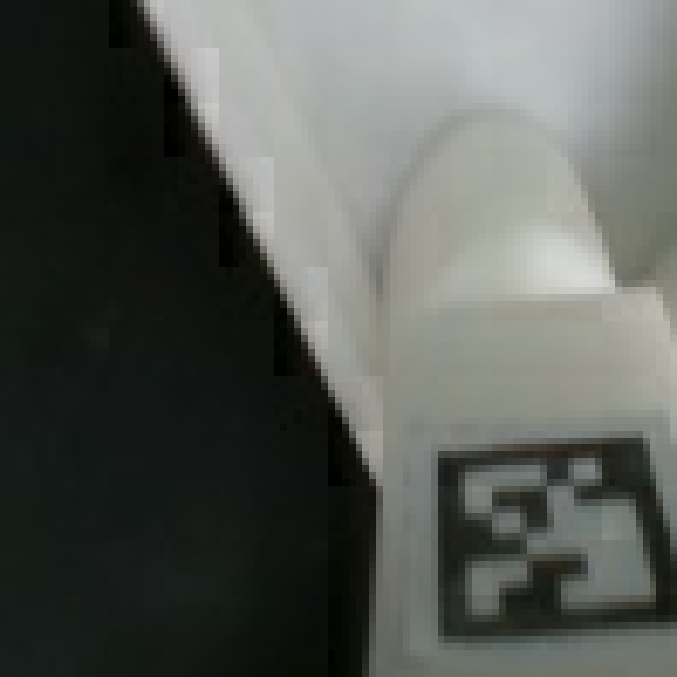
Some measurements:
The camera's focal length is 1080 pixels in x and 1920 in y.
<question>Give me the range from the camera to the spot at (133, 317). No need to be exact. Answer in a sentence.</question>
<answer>The depth is 0.16 m.</answer>
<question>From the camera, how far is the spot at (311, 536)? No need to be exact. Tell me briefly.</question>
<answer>Somewhere near 0.17 m.</answer>
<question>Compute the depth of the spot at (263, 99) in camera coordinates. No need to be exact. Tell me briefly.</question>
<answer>Close to 0.14 m.</answer>
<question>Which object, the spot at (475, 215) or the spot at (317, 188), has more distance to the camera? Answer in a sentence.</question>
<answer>The spot at (317, 188) lies farther out.</answer>
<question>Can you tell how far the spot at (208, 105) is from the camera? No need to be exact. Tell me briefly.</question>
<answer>Roughly 0.13 m from the viewpoint.</answer>
